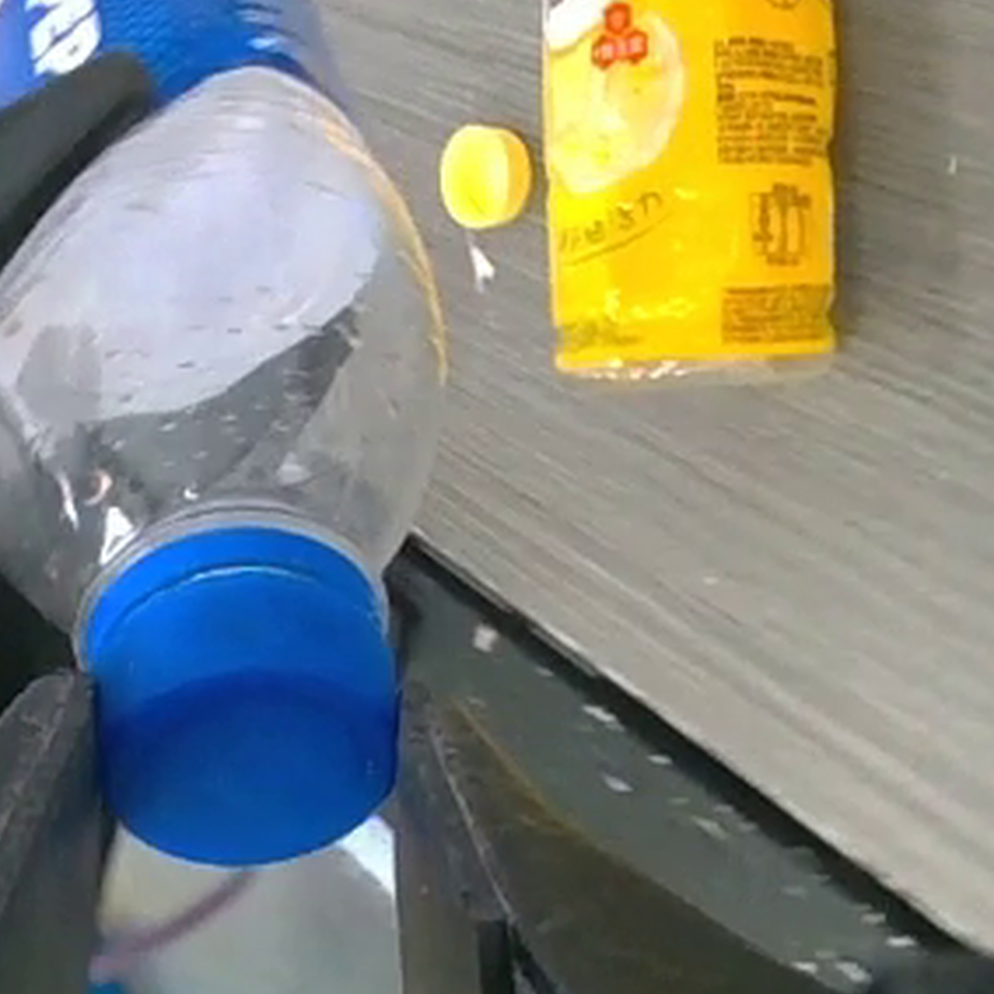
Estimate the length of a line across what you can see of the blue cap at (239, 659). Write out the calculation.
True size ≈ 3.3 cm
Edge pixels: (221, 530), (268, 863)
Size in pixels = sqrt((268 - 221)^2 + (863 - 530)^2) = 336 px
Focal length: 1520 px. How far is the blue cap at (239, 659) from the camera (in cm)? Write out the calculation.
Depth = focal length * true size / size in pixels = 1520 * 3.3 / 336 = 14.9 cm
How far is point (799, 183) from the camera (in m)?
0.347
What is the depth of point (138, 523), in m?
0.167
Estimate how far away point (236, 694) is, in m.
0.141
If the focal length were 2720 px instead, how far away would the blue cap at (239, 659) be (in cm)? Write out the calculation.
Depth = focal length * true size / size in pixels = 2720 * 3.3 / 336 = 26.7 cm
